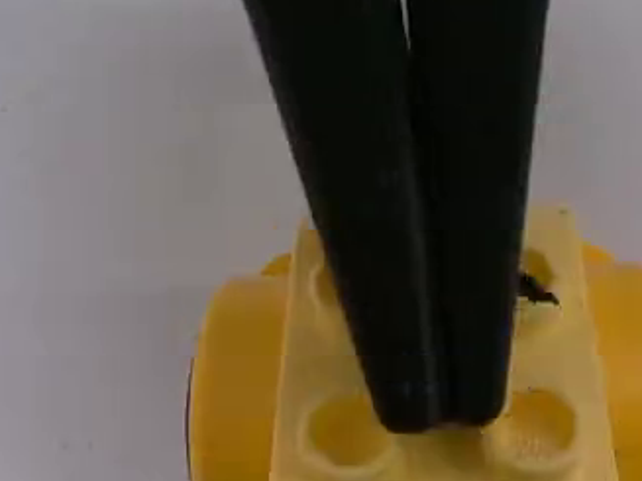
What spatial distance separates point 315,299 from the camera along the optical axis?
0.080 meters

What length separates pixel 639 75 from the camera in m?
0.154

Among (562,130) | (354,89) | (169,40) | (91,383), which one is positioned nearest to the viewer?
(354,89)

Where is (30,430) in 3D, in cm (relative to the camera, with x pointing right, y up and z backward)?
(-4.3, -2.9, -12.2)

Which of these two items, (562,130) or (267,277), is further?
(562,130)

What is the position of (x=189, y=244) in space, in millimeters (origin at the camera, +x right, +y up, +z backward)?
(-22, -1, -140)

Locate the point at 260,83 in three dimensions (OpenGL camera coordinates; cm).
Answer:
(-1.2, 3.2, -16.4)

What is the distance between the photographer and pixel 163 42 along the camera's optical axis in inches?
6.90

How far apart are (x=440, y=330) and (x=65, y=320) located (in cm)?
8.8

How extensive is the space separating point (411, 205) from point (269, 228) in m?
0.085

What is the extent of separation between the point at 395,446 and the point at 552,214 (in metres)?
0.032

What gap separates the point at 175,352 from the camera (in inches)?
5.01

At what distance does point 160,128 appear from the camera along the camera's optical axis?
15.9 centimetres

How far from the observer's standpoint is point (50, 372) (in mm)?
128

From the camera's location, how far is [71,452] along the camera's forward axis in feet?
0.390

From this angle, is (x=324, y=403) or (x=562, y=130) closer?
(x=324, y=403)

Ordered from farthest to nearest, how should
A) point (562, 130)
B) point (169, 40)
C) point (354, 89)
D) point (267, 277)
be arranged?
point (169, 40) > point (562, 130) > point (267, 277) > point (354, 89)

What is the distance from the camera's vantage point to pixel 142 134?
0.159m

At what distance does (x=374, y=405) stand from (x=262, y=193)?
0.083m

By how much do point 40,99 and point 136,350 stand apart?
0.066 m

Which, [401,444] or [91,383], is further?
[91,383]

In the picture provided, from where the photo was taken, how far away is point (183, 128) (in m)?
0.158

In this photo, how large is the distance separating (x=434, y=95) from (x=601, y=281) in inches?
1.83
